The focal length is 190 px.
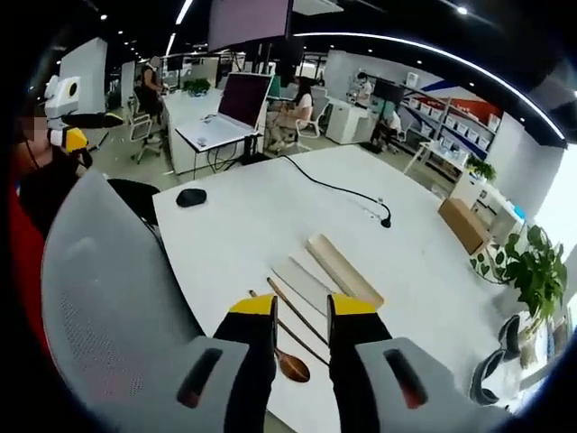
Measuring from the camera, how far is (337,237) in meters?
0.520

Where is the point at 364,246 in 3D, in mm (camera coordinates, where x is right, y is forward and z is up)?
(188, 509, -100)

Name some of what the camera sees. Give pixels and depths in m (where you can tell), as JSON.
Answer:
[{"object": "black cable", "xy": [338, 189]}, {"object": "table", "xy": [243, 225], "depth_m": 0.495}, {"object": "white worktop", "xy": [261, 216], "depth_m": 0.532}]

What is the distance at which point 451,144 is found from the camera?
3.717 m

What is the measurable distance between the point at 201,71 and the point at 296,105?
374.5 centimetres

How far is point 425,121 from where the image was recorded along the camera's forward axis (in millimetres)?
4141

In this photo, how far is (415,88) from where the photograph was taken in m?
4.125

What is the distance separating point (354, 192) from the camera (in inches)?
26.37

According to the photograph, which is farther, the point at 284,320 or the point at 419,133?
the point at 419,133

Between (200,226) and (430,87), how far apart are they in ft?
21.707

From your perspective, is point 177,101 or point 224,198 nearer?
point 224,198

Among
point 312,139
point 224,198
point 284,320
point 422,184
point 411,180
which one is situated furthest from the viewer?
point 312,139

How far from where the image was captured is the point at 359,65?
5.016 m

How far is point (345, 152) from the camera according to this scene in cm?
106.3

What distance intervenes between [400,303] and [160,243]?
635 mm

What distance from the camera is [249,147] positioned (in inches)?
36.16

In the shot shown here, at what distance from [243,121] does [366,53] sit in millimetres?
6889

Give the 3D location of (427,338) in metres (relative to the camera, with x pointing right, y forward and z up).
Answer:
(0.311, 0.299, -0.306)
